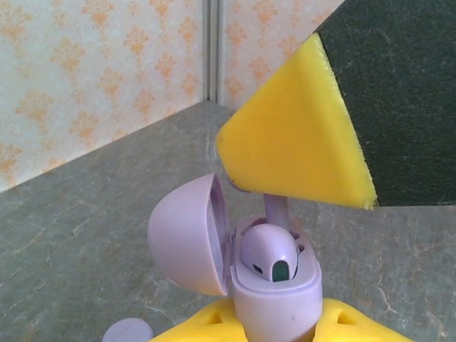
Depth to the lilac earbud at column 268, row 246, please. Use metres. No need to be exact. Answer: roughly 0.08 metres
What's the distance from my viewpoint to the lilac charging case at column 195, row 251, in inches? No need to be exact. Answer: roughly 3 inches
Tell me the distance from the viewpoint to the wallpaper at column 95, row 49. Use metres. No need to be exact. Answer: roughly 0.61 metres
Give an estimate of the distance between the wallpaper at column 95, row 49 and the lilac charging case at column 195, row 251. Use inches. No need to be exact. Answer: roughly 26 inches
